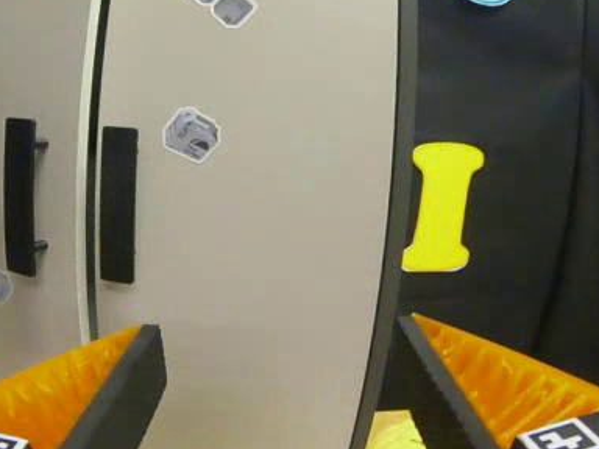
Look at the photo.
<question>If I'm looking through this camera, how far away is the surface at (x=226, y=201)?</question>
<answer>389 millimeters</answer>
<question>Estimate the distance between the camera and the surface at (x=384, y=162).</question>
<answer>395 millimeters</answer>
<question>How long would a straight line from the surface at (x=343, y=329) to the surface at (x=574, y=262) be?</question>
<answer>877 millimeters</answer>
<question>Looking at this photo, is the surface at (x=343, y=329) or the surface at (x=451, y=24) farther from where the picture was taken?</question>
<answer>the surface at (x=451, y=24)</answer>
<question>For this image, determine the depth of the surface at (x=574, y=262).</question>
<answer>1062 millimeters</answer>
